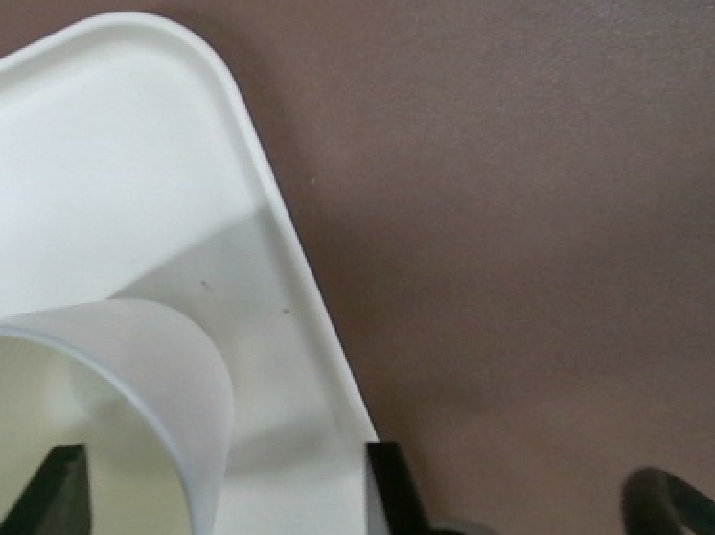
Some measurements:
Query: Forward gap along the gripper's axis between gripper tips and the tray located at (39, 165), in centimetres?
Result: about 5 centimetres
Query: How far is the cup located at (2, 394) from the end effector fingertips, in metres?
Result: about 0.06 metres
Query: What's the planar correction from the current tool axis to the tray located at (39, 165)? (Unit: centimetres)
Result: 5 centimetres to the left / 6 centimetres up
